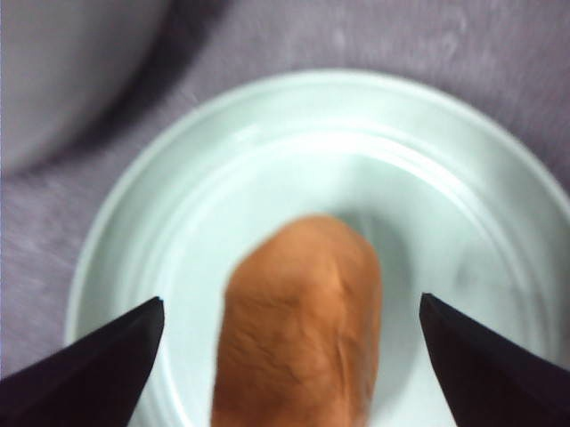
### Please tell me the depth of the surface at (x=5, y=134) as seen from the camera. (in mm)
169 millimetres

### Please tell me the depth of the surface at (x=213, y=243) as seen from the camera. (in mm)
184 millimetres

### Please tell me the depth of the surface at (x=162, y=409) as seen from the camera. (in mm)
179 millimetres

### Please tell me the depth of the surface at (x=93, y=158) as seen from the camera. (in mm)
217 millimetres

